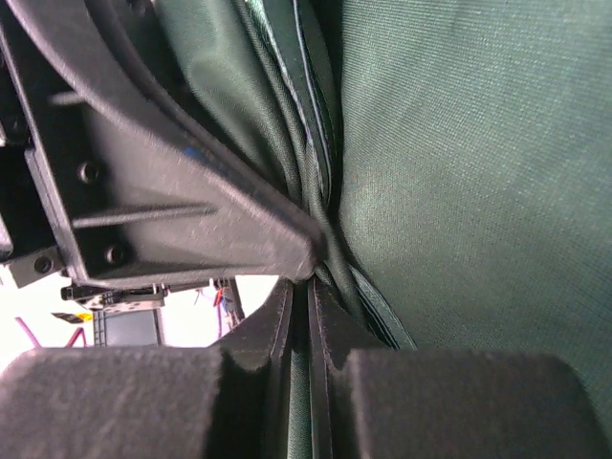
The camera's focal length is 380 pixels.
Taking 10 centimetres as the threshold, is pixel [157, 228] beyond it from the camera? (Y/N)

Y.

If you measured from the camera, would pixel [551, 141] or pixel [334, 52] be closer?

Pixel [551, 141] is closest.

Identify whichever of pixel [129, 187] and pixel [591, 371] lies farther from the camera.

Pixel [129, 187] lies farther out.

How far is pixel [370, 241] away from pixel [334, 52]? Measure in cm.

Just about 6 centimetres.

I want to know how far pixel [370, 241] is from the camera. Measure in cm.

Depth: 12 centimetres.

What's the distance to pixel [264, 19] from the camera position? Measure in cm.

Approximately 12 centimetres.

